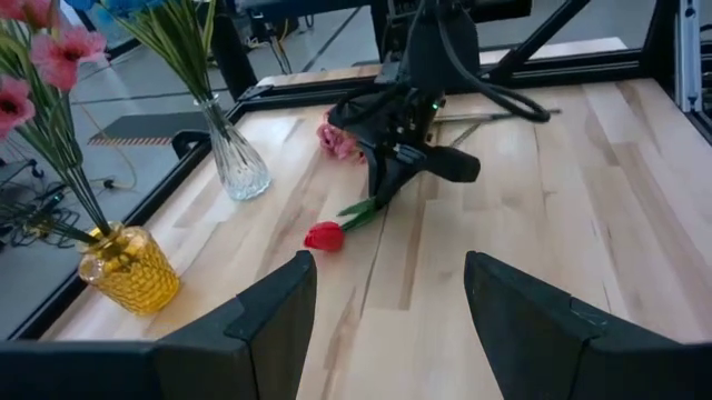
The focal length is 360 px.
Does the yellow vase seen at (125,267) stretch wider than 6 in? no
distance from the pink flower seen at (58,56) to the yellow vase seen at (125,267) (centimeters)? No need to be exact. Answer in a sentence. The Euclidean distance from the pink flower seen at (58,56) to the yellow vase seen at (125,267) measures 23 cm.
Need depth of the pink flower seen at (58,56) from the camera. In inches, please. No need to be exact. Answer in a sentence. Measured from the camera, the pink flower seen at (58,56) is 7 in away.
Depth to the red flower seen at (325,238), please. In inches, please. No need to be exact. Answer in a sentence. From where the picture was taken, the red flower seen at (325,238) is about 16 in away.
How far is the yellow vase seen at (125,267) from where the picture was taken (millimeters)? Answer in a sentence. From the viewpoint of this photo, the yellow vase seen at (125,267) is 353 mm away.
